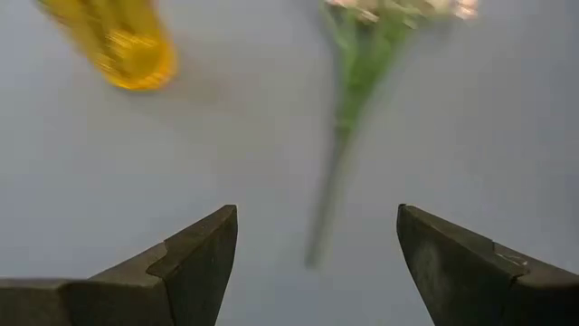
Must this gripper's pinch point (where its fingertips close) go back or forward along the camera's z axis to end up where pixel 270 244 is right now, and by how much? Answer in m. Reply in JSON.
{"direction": "forward", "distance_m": 0.116}

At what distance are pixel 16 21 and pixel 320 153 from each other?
0.278 metres

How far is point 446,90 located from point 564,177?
13.7cm

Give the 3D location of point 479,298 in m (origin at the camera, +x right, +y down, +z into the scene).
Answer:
(0.043, 0.030, 0.066)

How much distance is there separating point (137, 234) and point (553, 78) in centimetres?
41.7

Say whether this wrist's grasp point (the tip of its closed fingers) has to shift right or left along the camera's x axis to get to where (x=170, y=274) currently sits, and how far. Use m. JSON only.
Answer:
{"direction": "left", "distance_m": 0.035}

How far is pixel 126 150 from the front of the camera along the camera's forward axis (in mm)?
229

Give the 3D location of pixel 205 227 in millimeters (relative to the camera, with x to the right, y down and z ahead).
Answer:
(-25, 18, 84)

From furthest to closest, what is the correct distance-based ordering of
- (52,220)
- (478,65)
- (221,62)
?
1. (478,65)
2. (221,62)
3. (52,220)

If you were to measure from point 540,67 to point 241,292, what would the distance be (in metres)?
0.363

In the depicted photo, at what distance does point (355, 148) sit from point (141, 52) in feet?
0.601

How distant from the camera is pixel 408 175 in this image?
25.3 cm

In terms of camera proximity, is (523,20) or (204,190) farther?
(523,20)

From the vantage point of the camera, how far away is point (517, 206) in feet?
0.849

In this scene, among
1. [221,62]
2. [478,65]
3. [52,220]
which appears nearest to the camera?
[52,220]

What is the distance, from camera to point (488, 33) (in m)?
0.302

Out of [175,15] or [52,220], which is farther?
[175,15]

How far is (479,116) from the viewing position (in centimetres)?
27.7

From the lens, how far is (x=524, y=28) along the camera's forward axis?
12.21 inches

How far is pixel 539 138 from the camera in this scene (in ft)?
0.916

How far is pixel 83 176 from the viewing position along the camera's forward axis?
8.69 inches

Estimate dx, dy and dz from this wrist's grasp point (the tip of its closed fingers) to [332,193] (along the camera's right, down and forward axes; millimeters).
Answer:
(23, 4, 132)

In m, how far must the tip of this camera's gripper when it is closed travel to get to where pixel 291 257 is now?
0.127

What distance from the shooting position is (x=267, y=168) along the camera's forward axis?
0.239 meters

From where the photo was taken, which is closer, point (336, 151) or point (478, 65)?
point (336, 151)

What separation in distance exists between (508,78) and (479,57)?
0.036 m

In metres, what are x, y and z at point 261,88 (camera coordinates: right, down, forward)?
(-0.027, -0.068, 0.256)
